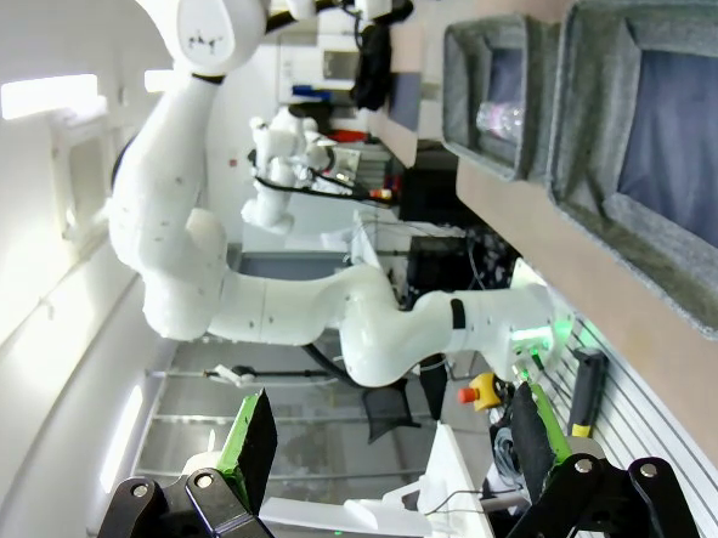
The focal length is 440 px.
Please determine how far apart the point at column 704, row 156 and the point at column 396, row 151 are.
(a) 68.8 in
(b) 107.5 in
a
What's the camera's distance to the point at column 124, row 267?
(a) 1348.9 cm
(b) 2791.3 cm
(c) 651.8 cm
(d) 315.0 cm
d
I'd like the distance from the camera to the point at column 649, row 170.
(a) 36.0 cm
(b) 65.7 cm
a
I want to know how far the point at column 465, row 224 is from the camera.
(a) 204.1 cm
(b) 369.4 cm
a
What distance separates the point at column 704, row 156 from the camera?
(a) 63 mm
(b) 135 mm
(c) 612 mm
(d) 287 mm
d
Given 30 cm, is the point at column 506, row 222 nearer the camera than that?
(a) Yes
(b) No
b
